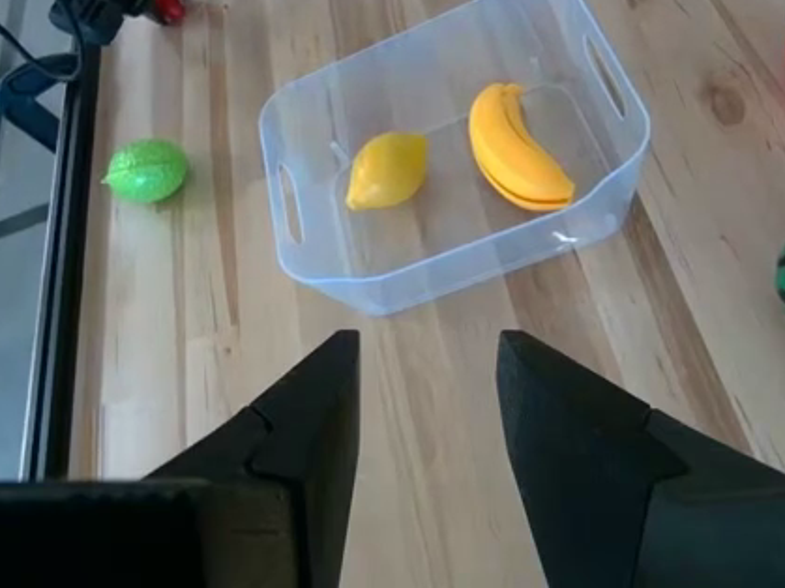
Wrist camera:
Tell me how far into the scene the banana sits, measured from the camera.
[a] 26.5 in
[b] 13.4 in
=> b
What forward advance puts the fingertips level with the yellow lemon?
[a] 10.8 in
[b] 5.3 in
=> a
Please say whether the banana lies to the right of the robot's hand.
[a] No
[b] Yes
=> b
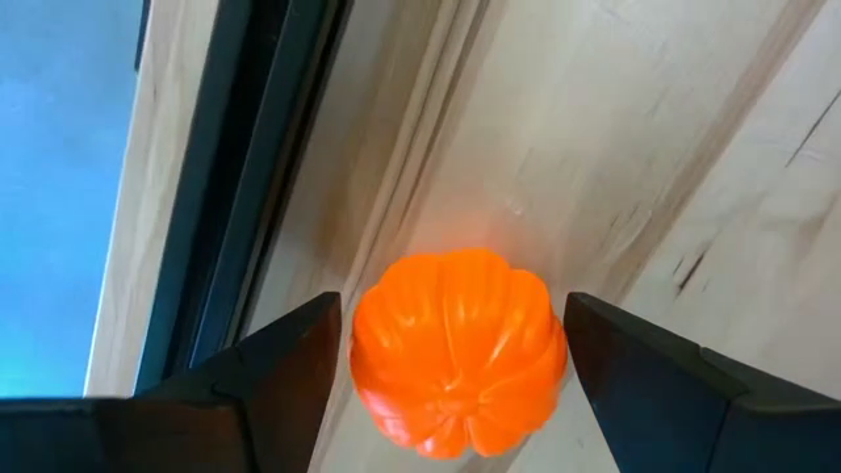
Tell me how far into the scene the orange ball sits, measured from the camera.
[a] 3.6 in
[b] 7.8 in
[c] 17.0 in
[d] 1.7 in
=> a
